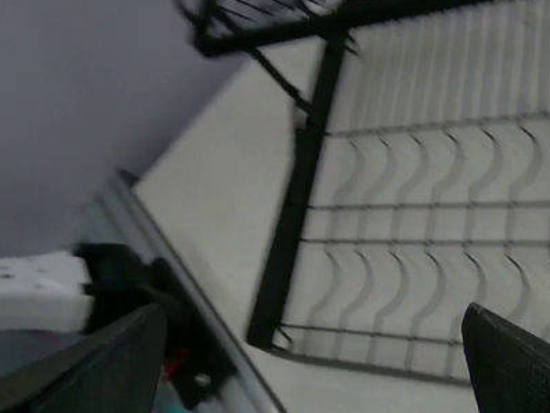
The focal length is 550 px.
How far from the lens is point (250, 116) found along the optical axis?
0.717 meters

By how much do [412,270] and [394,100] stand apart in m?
0.197

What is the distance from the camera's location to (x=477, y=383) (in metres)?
0.133

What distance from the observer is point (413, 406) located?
1.477 ft

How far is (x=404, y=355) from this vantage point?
46.8 centimetres

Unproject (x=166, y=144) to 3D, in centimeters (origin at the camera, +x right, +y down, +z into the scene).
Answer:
(-16.2, -9.3, 83.9)

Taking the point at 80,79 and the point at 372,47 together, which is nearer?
the point at 372,47

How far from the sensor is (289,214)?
21.46 inches

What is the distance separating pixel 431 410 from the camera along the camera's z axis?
441 mm

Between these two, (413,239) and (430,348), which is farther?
(413,239)

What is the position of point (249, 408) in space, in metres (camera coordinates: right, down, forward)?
(-0.025, 0.200, 0.530)

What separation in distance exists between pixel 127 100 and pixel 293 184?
13.33 inches

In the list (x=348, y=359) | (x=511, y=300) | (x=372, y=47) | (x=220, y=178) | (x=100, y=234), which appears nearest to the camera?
(x=511, y=300)

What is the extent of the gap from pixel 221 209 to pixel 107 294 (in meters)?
0.201

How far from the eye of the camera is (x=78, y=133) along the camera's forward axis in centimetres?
76.3

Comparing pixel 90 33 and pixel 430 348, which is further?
pixel 90 33

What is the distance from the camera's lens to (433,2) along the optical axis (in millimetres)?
320

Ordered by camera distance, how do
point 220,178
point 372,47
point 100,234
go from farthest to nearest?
point 100,234
point 220,178
point 372,47

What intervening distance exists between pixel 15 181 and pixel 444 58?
574mm

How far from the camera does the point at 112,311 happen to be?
51.8 cm

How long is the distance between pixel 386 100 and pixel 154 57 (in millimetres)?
338

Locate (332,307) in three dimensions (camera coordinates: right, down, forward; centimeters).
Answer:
(5.6, 9.8, 51.9)

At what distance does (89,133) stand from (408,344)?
0.529 m
